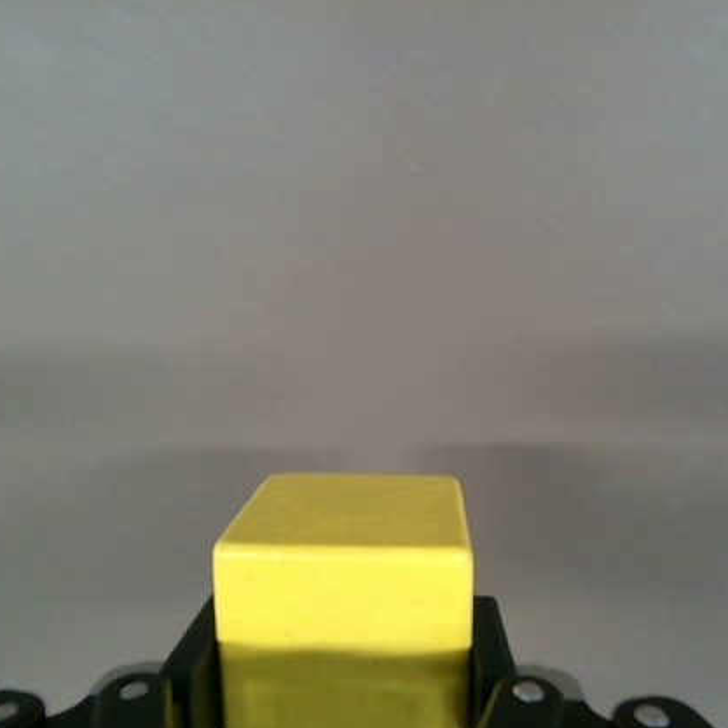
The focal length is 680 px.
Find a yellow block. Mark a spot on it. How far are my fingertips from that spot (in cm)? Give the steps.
Where the fingertips would meet: pixel (356, 634), depth ≈ 16.4 cm
Yellow block: pixel (344, 570), depth ≈ 13.1 cm
Ahead = object depth - fingertip depth = 13.1 - 16.4 = -3.3 cm
Right of the fingertips ≈ 0.0 cm
Down from the fingertips ≈ -2.5 cm
Straight-line distance = sqrt(ahead^2 + right^2 + down^2) = sqrt((-3.3)^2 + 0.0^2 + (-2.5)^2) = 4.1 cm
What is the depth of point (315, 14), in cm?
23.2
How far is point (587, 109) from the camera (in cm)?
23.6
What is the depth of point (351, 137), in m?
0.241
